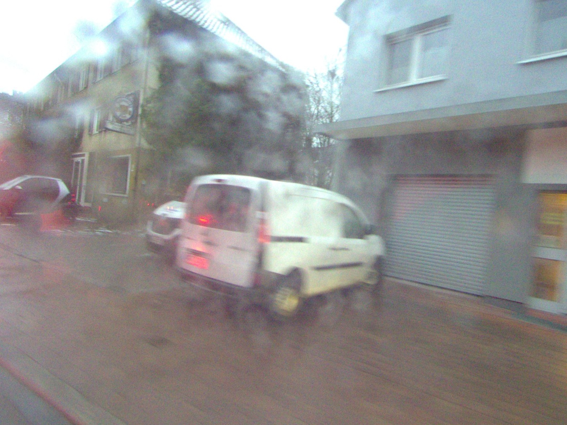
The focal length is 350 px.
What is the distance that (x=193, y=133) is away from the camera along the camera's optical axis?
1431cm

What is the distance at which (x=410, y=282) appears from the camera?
298 inches

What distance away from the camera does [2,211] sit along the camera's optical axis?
11170mm

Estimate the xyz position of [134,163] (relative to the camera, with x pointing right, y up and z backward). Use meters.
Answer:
(-5.62, 1.77, -13.47)

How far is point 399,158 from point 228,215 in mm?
4765

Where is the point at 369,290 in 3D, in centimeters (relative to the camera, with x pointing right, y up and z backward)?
(161, -141, -648)

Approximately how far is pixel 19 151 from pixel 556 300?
2014 cm

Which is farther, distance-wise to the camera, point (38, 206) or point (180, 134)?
point (180, 134)

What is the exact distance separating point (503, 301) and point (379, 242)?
2.36 meters

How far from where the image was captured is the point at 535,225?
584cm

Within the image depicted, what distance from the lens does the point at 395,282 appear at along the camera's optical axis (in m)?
7.60

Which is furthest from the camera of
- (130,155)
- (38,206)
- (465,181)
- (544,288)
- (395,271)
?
(130,155)

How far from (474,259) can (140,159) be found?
1156 centimetres

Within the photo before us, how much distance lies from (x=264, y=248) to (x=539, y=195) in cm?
493

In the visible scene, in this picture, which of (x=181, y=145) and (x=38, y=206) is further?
(x=181, y=145)

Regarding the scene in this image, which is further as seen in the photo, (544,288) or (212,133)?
(212,133)

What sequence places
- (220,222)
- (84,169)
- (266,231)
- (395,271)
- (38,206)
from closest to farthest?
(266,231), (220,222), (395,271), (38,206), (84,169)

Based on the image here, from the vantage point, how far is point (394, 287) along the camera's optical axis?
7.16 m

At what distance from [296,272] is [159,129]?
10924 millimetres

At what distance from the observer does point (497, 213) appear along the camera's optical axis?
624cm

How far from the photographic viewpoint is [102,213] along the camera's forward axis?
15.5 metres

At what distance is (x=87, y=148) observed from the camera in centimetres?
1797

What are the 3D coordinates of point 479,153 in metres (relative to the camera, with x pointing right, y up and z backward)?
(3.72, 1.07, -6.54)
